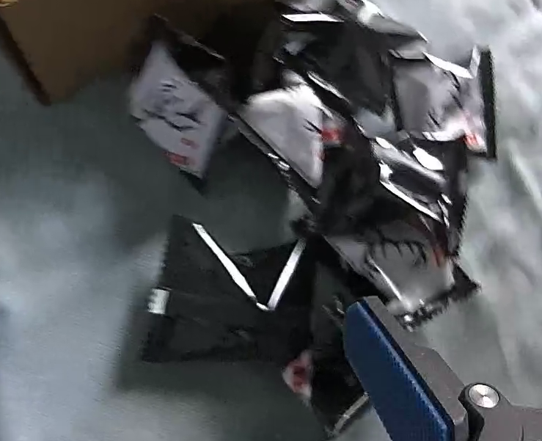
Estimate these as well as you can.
[INFO] pixel 74,174 range from camera: 183 millimeters
[INFO] pixel 153,425 z distance from camera: 168 millimeters
[INFO] more remote of pixel 59,397 and pixel 461,156: pixel 461,156
[INFO] pixel 386,274 depth (from camera): 183 millimeters
[INFO] range to pixel 419,119: 201 millimeters
[INFO] depth of pixel 232,324: 175 millimeters
